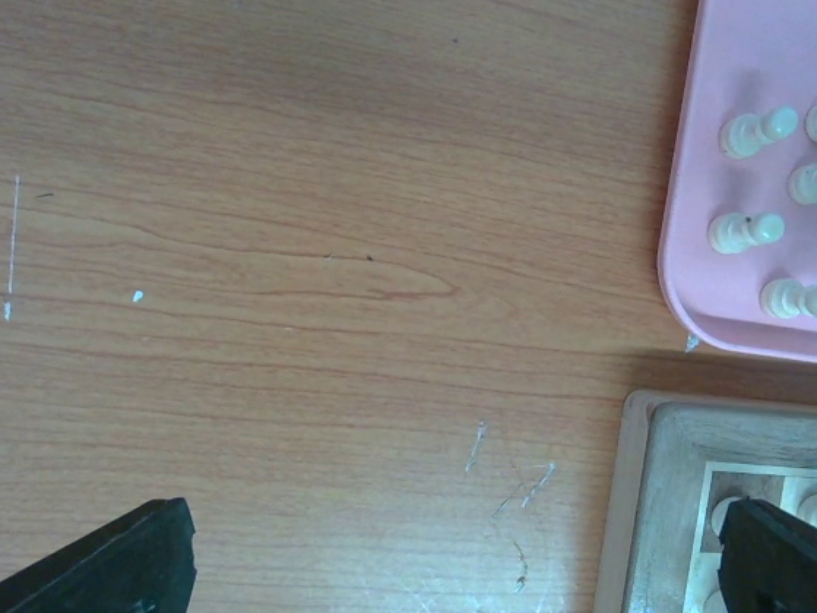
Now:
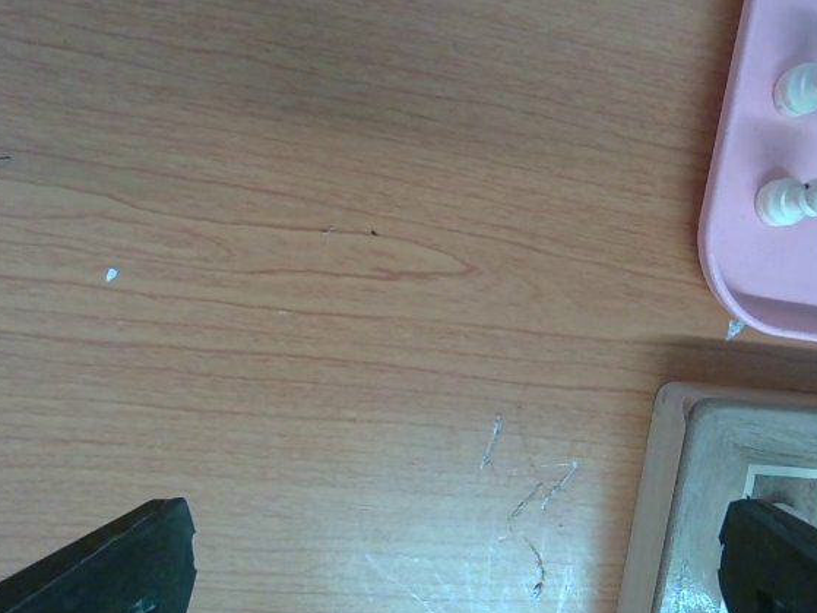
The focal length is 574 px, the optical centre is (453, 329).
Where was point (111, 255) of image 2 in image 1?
[138, 278]
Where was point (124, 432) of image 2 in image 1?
[145, 437]
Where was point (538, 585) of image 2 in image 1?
[521, 579]
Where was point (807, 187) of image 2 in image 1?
[749, 221]
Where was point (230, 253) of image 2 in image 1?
[243, 277]
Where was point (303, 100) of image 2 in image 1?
[308, 143]
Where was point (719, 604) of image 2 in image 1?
[685, 591]
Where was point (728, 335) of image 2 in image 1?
[687, 348]
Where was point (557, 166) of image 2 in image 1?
[531, 199]
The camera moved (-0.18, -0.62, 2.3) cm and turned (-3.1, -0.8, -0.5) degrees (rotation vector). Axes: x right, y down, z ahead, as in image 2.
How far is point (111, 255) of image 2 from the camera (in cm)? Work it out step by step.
Match in image 1: (138, 278)
Lens distortion: small
Corrected for the turn = (138, 278) rotated by (3.1, 0.8, 0.5) degrees = (147, 244)
Parallax in x = 147 - 111 = 36 px
Pixels from centre = 147 - 453 = -306 px
Depth = (focal length * move right - pixels from centre * move ahead) / parallax = (574 * (-0.18) - (-306) * 2.3) / 36 = (-103.32 - (-703.8)) / 36 = 600.48 / 36 = 16.7 cm
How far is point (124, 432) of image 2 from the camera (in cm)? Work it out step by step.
Match in image 1: (145, 437)
Lens distortion: small
Corrected for the turn = (145, 437) rotated by (3.1, 0.8, 0.5) degrees = (157, 402)
Parallax in x = 157 - 124 = 33 px
Pixels from centre = 157 - 453 = -296 px
Depth = (focal length * move right - pixels from centre * move ahead) / parallax = (574 * (-0.18) - (-296) * 2.3) / 33 = (-103.32 - (-680.8)) / 33 = 577.48 / 33 = 17.5 cm
